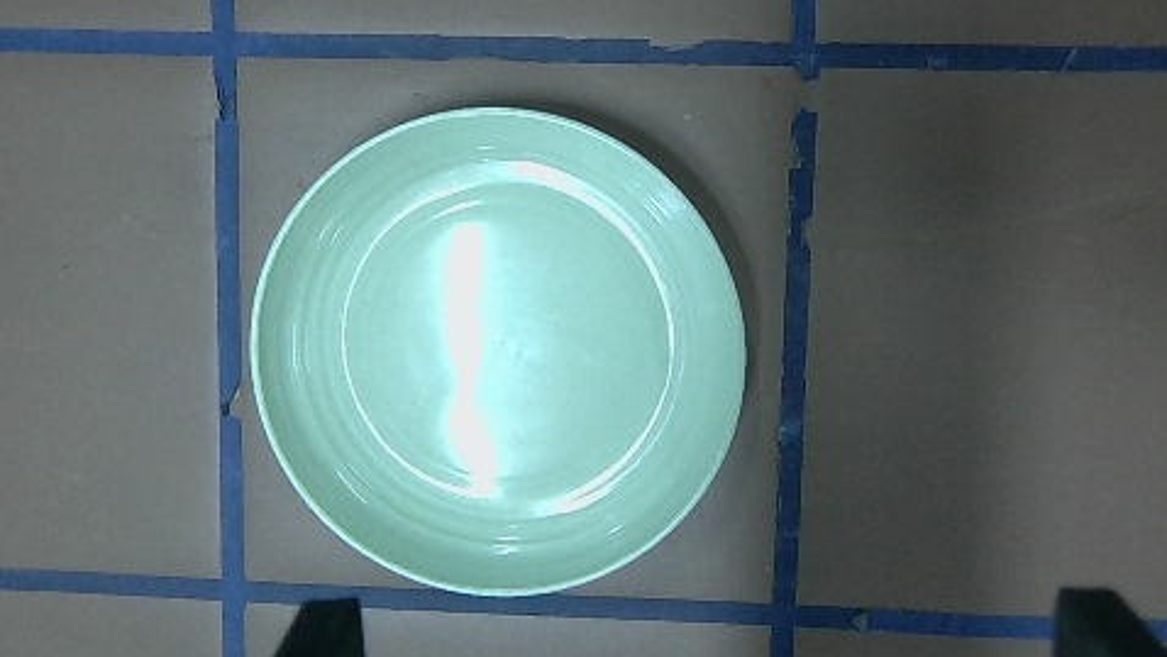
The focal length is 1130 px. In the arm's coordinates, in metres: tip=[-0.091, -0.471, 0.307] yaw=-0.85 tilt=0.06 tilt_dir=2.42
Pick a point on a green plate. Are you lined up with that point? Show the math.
Green plate: at (496, 382)
Spot straight below the gripper: (686, 267)
Offset right in the picture ≈ -0.081 m
Offset up in the picture ≈ -0.050 m
Picture right, in the arm's axes = (cos(yaw), sin(yaw)) = (cos(-0.85), sin(-0.85)) = (0.660, -0.751)
Picture up, in the arm's axes = (-sin(yaw), cos(yaw)) = (0.751, 0.660)
Move = offset right · picture right + offset up · picture up = -0.081 · (0.660, -0.751) + (-0.050) · (0.751, 0.660) = (-0.091, 0.028) m
Target = tip + move = (-0.091, -0.471) + (-0.091, 0.028) = (-0.182, -0.443) m
Length of the move = √((-0.091)² + 0.028²) = 0.095 m
Lined up (within 0.02 m)? 0.095 ≥ 0.02, so no
